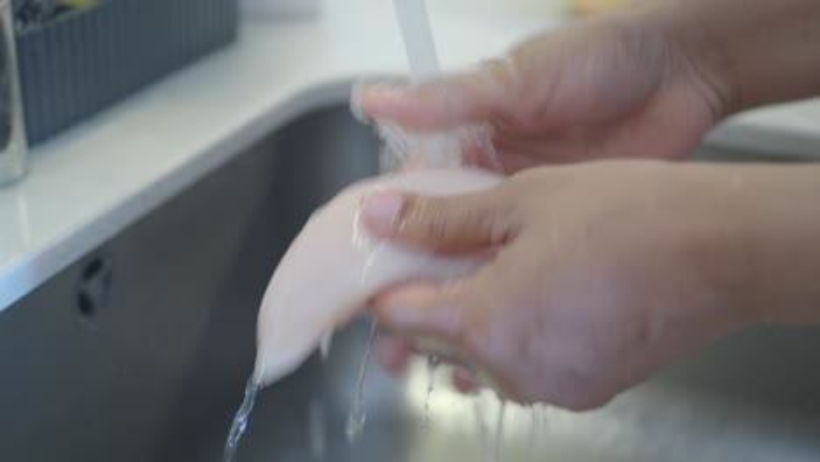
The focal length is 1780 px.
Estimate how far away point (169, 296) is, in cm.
93.5
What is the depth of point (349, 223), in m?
0.759
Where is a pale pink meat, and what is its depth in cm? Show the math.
Pixel: (347, 268)
Endpoints: (254, 371), (477, 170)
Apparent size = sqrt((477 - 254)^2 + (371 - 170)^2) = 300 px
Actual size: about 12.5 cm
Depth = focal length * actual size / apparent size = 1780 * 12.5 / 300 = 74.2 cm
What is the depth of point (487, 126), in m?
0.854
